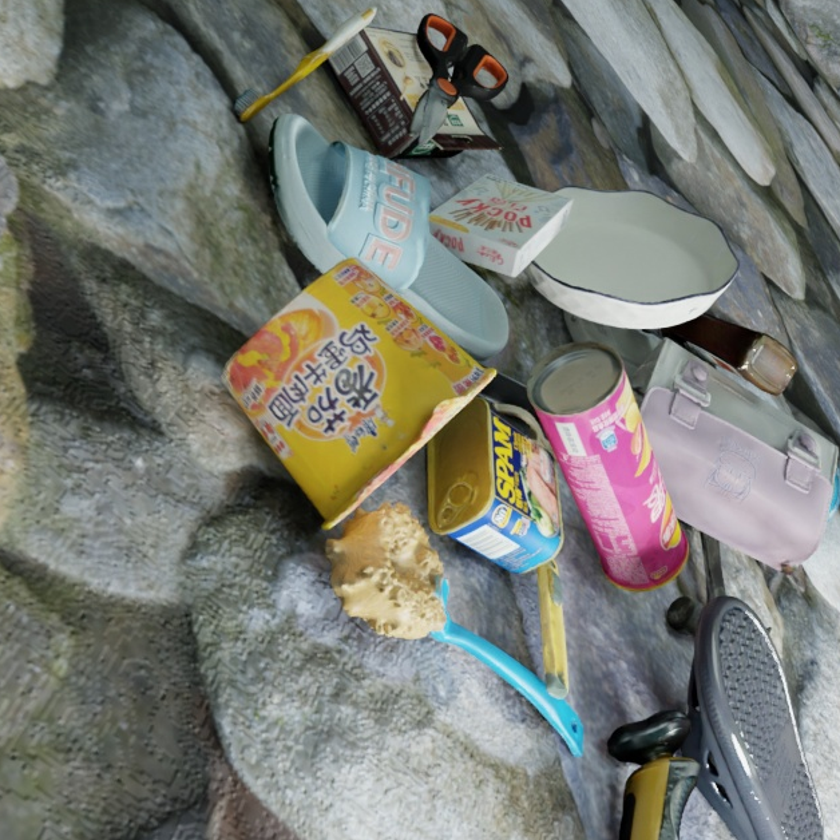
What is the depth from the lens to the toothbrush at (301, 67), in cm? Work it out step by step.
Edges: (237, 114), (375, 9)
Actual size across the line of sight ≈ 13.1 cm
Size in the image = √((375 - 237)² + (114 - 9)²) = 173 px
Focal length ≈ 1230 px
Distance = focal length × actual size / size in the image = 1230 × 13.1 / 173 = 93.1 cm
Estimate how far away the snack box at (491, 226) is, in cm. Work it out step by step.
Edges: (438, 206), (548, 245)
Actual size across the line of sight ≈ 9.9 cm
Size in the image = √((548 - 438)² + (245 - 206)²) = 117 px
Distance = focal length × actual size / size in the image = 1230 × 9.9 / 117 = 104.1 cm
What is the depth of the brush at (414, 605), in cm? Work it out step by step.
Edges: (376, 510), (580, 756)
Actual size across the line of sight ≈ 20.2 cm
Size in the image = √((580 - 376)² + (756 - 510)²) = 320 px
Distance = focal length × actual size / size in the image = 1230 × 20.2 / 320 = 77.6 cm
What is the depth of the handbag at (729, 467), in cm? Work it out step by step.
Edges: (641, 405), (837, 508)
Actual size across the line of sight ≈ 19.5 cm
Size in the image = √((837 - 641)² + (508 - 405)²) = 221 px
Distance = focal length × actual size / size in the image = 1230 × 19.5 / 221 = 108.5 cm
